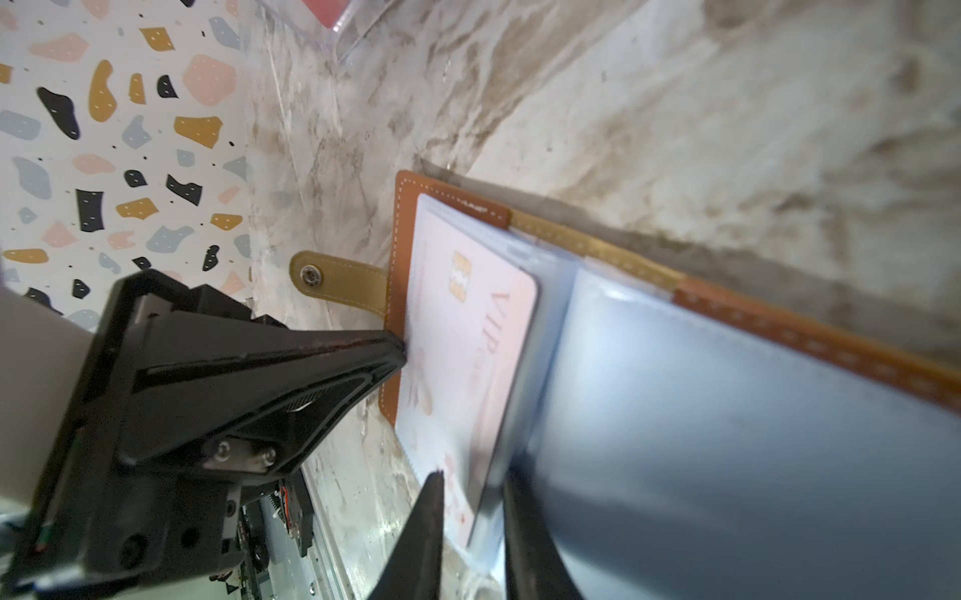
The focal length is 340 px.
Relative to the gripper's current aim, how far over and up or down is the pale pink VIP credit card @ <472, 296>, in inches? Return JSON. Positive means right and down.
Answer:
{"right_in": 0.0, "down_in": -1.9}
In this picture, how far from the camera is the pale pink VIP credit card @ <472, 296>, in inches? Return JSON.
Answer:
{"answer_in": 3.5}
